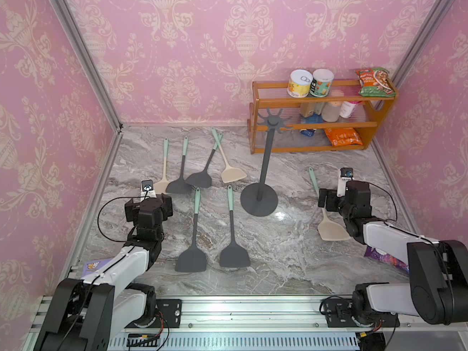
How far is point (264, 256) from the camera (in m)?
0.859
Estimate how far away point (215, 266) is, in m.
0.840
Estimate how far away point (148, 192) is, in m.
0.761
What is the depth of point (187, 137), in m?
1.174
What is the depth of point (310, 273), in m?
0.824
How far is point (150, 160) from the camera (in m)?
1.102
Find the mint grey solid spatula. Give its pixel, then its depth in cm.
(235, 255), 83.5 cm
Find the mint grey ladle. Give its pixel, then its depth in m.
(193, 259), 0.855 m
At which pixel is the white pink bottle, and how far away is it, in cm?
(348, 106), 98.5 cm
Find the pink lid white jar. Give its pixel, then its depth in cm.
(331, 111), 100.7 cm
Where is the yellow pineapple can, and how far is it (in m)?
(299, 86), 0.876 m
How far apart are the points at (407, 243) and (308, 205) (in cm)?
49.1
